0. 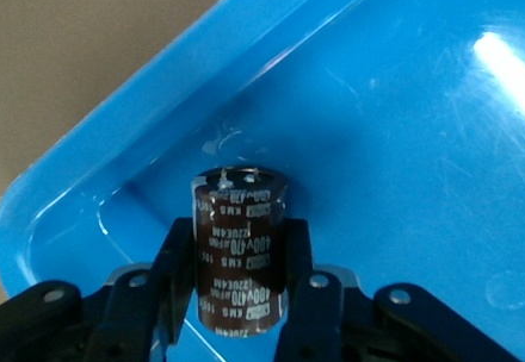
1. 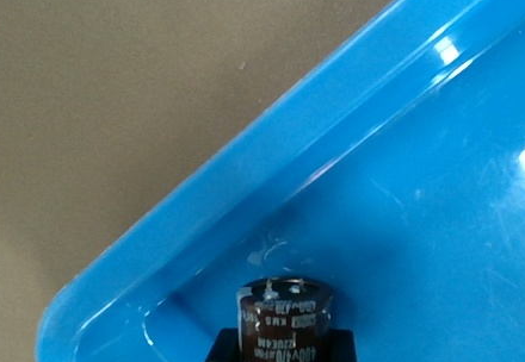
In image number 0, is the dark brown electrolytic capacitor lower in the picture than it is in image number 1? No.
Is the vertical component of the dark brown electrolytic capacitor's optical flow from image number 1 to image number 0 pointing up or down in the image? Up.
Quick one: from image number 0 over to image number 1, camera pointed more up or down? Up.
